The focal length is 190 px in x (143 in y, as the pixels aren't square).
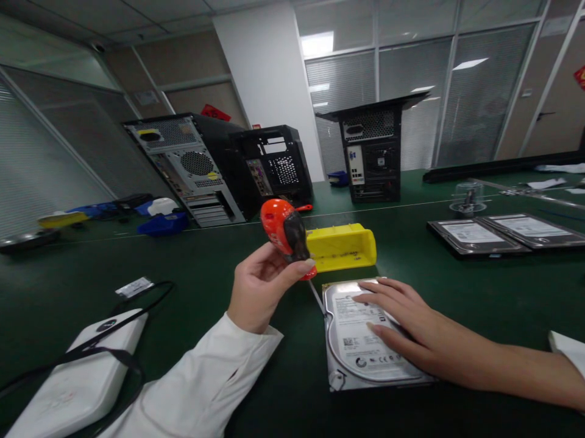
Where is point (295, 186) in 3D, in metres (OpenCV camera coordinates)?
(0.014, -0.152, 0.669)

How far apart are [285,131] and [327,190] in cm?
52.3

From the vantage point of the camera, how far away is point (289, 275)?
0.537 feet

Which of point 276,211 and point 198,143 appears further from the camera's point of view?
point 198,143

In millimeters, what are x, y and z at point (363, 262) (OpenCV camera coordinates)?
(131, 107, 338)

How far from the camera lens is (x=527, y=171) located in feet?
2.216

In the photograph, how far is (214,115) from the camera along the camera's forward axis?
293.5 centimetres

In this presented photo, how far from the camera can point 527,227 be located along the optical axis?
0.981 feet

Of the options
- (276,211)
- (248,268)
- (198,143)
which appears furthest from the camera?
(198,143)

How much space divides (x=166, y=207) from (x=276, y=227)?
3.444ft

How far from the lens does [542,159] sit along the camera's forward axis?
67.9 centimetres

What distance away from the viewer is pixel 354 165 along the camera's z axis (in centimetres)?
58.8

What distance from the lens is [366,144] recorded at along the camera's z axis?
0.540 meters

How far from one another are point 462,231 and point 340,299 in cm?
30.0

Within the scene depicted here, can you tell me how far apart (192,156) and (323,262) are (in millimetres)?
531

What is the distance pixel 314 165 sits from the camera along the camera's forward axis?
2.958 m

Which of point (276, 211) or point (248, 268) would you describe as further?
point (248, 268)

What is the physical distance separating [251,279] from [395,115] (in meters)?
0.608

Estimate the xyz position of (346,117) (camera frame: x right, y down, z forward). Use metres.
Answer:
(0.152, -0.377, 0.510)

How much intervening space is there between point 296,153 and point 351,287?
532 millimetres

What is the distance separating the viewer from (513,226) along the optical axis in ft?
1.016

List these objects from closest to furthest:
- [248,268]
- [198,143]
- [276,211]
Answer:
[276,211]
[248,268]
[198,143]
